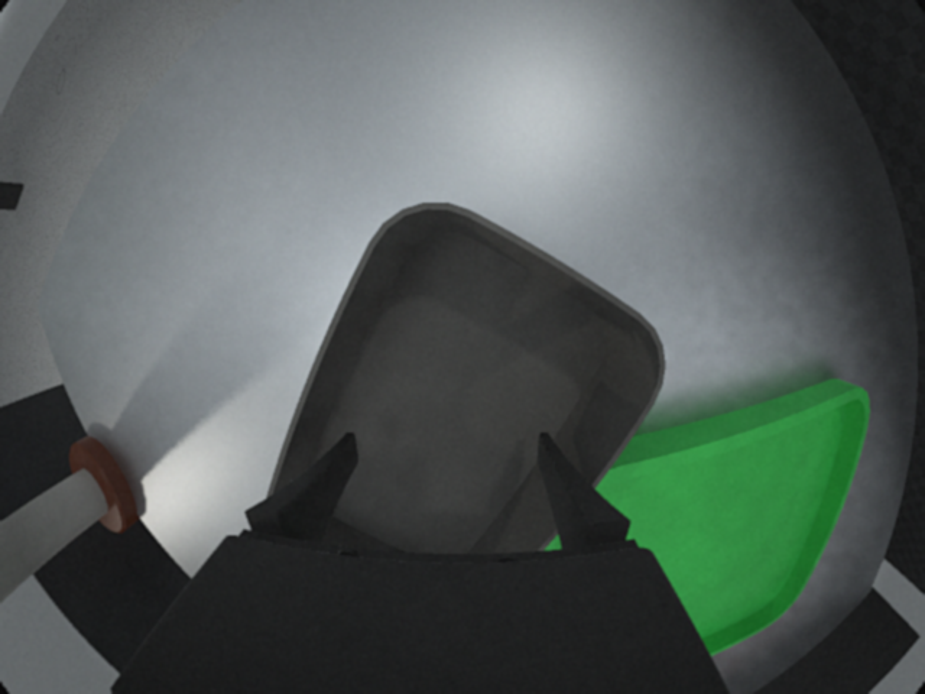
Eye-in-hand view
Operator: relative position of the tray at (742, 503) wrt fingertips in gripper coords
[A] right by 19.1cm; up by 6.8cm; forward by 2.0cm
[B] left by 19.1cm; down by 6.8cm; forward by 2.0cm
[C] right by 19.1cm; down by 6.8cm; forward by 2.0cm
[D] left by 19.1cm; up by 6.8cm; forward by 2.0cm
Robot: C
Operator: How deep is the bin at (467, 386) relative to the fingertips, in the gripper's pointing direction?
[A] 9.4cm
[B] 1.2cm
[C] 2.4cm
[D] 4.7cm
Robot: C
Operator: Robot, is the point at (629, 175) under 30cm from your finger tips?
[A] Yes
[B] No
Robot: A
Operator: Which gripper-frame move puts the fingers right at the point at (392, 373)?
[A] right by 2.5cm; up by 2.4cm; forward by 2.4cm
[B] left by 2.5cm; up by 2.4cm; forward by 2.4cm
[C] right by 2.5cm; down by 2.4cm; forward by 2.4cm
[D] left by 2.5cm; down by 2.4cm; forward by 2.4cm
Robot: B
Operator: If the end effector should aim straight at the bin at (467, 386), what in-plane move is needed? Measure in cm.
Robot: right by 0.8cm; up by 1.8cm
